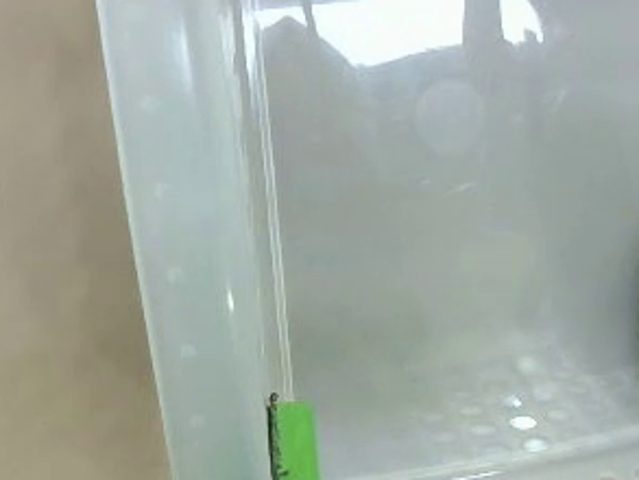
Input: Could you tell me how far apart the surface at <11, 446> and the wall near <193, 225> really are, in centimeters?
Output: ~12.7 centimeters
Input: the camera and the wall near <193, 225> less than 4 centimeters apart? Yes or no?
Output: No
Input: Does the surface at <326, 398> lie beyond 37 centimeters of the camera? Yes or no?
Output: No
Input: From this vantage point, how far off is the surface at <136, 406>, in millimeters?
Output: ~181 millimeters
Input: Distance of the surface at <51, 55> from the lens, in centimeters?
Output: ~15.0 centimeters
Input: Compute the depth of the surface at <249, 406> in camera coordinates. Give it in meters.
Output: ~0.095 meters
